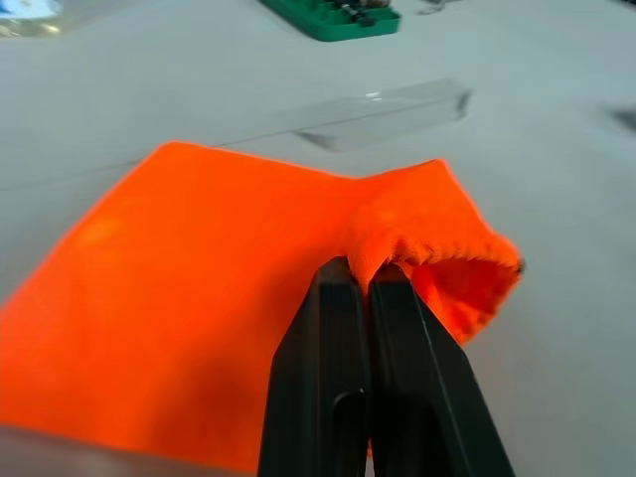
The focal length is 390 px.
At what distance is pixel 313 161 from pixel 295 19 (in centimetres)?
22.1

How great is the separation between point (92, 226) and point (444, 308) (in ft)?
0.42

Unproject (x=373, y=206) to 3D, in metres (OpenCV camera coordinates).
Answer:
(0.014, -0.008, 0.098)

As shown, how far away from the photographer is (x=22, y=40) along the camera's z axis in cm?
29.2

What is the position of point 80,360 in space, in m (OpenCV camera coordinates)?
(-0.068, 0.035, 0.112)

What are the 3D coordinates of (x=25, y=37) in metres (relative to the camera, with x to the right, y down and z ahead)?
(-0.222, -0.154, 0.293)

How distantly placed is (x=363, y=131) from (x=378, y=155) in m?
0.03

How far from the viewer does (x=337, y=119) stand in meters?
0.27

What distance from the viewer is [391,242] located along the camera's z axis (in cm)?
8.3

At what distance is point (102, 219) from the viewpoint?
0.15 meters

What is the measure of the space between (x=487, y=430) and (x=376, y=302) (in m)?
0.03

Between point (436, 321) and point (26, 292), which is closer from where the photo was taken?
point (436, 321)

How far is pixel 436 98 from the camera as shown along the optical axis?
12.01 inches

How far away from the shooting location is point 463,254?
0.10 meters

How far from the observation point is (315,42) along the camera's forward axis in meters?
0.35

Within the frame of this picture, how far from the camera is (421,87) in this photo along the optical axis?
31.5 cm

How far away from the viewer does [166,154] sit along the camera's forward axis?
0.616ft

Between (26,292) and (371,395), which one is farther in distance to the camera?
(26,292)

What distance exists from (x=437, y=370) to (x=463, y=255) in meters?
0.05

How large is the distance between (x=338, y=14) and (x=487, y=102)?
0.17m
